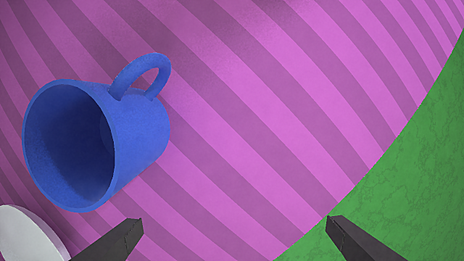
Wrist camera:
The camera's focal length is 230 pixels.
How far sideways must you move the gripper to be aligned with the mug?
13.4 centimeters left
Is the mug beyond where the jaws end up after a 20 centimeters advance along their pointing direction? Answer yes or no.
no
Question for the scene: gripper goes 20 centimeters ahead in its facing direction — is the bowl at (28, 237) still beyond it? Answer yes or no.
no
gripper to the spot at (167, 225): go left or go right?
left
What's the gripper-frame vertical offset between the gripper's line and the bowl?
12.0 centimeters down
